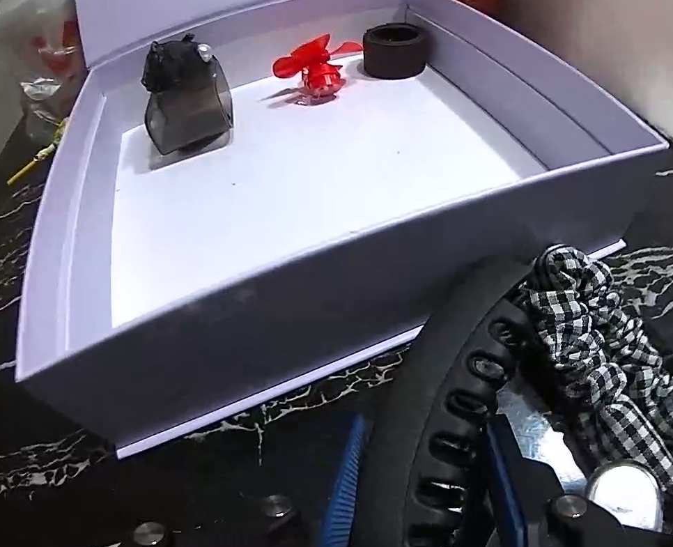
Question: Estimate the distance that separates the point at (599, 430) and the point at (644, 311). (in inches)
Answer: Around 2.6 in

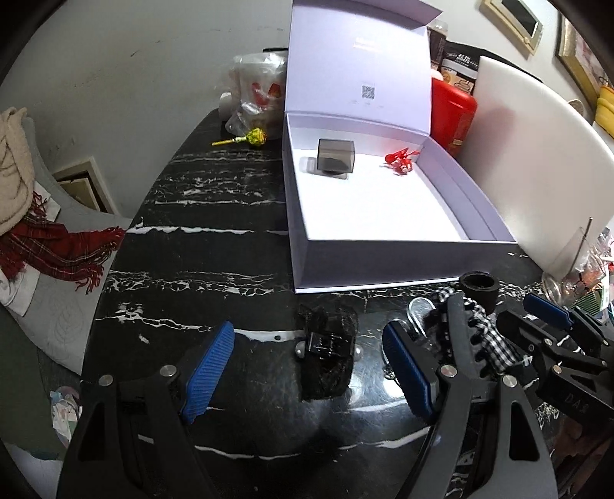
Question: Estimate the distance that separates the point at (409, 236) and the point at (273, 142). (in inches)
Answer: Around 9.4 in

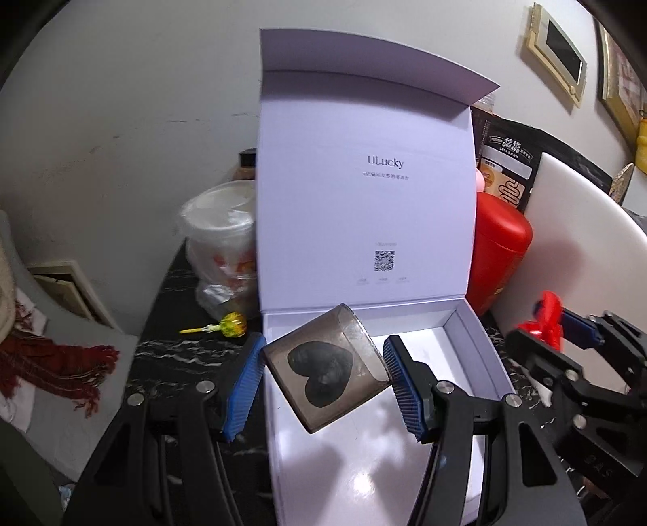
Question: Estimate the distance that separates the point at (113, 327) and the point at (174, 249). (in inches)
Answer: Around 19.8 in

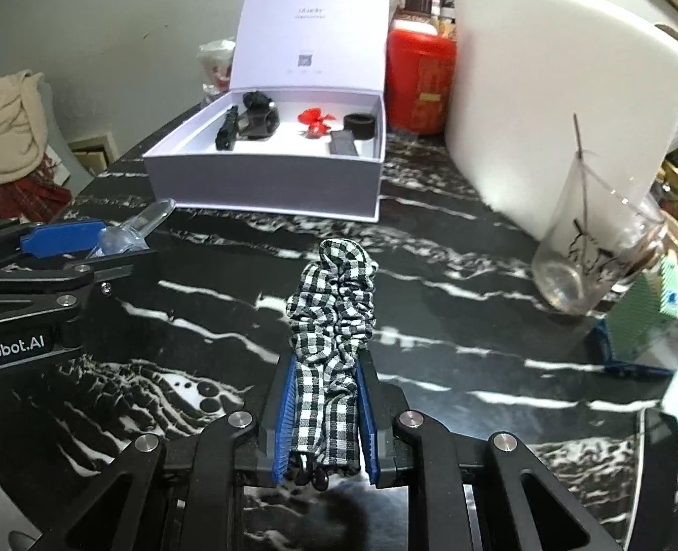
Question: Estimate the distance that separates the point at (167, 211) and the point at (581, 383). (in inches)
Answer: Around 11.3 in

